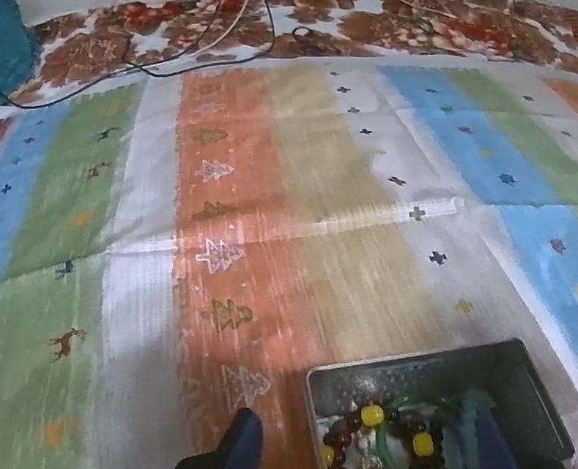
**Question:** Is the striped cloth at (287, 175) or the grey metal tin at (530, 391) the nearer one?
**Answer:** the grey metal tin

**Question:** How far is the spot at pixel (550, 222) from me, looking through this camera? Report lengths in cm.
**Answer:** 42.3 cm

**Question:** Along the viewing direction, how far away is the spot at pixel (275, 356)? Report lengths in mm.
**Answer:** 317 mm

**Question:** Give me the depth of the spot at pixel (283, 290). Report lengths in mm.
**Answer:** 365 mm

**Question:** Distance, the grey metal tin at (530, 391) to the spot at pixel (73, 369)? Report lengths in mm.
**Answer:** 321 mm

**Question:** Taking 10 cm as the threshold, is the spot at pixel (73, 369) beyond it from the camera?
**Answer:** yep

